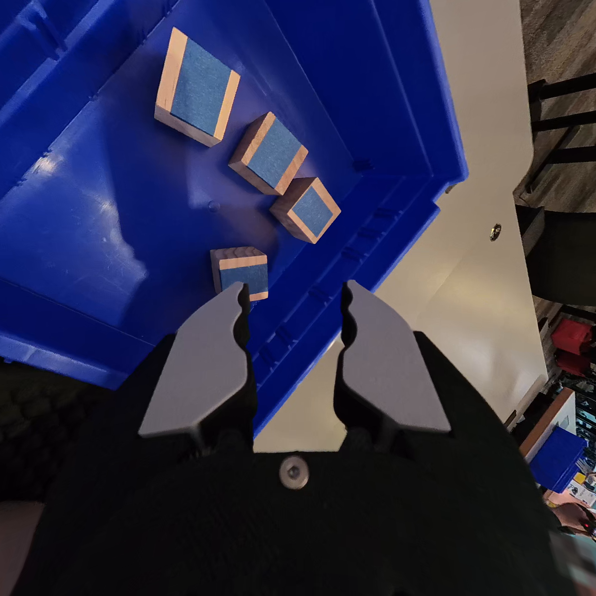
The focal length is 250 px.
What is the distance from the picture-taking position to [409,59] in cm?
15.2

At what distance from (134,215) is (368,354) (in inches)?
7.68

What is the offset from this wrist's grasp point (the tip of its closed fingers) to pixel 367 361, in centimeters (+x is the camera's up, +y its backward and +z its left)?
(-2.7, 6.5, -2.4)

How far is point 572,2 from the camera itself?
1.326 metres

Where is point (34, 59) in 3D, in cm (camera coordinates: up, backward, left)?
(10.0, -10.5, 11.0)

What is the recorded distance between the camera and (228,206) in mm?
214

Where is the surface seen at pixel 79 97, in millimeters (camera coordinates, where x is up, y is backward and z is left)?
(114, -142, 125)

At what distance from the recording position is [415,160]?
20.8 centimetres

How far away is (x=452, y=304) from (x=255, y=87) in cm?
50.2

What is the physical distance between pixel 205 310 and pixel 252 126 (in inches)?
6.35

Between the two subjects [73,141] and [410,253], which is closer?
[73,141]

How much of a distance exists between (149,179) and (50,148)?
53 mm

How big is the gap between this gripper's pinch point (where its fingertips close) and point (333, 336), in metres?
0.063

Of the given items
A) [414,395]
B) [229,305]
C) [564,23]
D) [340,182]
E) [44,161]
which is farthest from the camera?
[564,23]

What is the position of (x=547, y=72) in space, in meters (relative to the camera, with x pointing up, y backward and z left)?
(1.288, -1.428, -1.424)

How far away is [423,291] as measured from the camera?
400 mm

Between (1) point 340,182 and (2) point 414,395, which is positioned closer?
(2) point 414,395

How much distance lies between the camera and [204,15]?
164mm

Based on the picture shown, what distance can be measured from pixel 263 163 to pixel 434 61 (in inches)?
4.58

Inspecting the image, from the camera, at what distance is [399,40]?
0.147m

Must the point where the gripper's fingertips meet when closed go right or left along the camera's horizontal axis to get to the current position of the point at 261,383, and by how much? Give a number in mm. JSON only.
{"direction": "left", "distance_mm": 29}

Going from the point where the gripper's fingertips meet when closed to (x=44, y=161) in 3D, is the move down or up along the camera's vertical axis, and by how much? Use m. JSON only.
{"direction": "up", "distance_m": 0.078}

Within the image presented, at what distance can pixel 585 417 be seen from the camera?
3.899 meters

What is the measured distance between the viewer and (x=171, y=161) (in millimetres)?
184

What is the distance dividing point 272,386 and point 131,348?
12.0 centimetres

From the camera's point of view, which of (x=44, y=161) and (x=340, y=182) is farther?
(x=340, y=182)

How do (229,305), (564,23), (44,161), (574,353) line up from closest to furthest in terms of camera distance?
(229,305)
(44,161)
(564,23)
(574,353)
